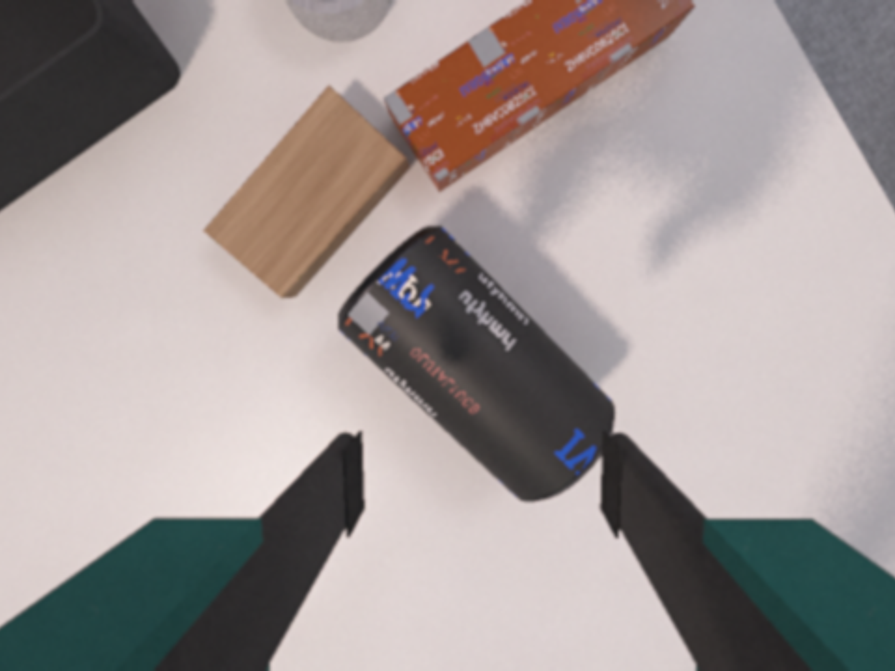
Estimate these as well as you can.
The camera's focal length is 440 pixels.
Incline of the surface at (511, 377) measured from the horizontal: 15°
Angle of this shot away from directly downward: 7°
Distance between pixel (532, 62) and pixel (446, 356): 14 cm
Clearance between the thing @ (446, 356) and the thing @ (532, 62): 2 cm
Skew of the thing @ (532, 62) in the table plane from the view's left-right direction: 34°
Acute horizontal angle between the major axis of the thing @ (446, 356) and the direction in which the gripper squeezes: 45°
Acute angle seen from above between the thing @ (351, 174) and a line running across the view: 48°
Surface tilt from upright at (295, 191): 90°
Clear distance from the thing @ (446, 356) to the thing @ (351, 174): 3 cm
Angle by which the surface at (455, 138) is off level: 0°
